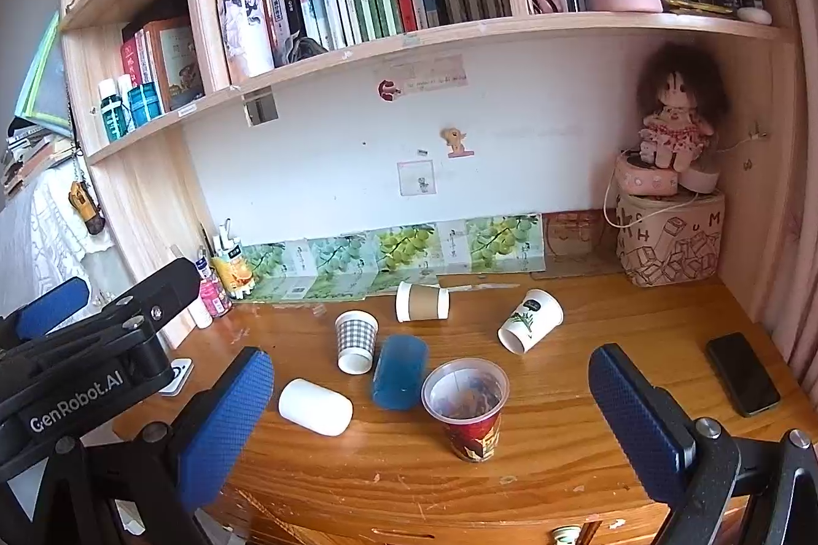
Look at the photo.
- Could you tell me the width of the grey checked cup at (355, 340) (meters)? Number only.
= 0.061
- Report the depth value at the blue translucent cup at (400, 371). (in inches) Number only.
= 19.3
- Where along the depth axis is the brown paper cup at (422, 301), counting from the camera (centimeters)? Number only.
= 63.5
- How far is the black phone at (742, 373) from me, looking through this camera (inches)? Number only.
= 14.6
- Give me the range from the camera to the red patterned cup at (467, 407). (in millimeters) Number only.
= 416
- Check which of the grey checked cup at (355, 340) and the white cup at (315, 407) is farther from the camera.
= grey checked cup
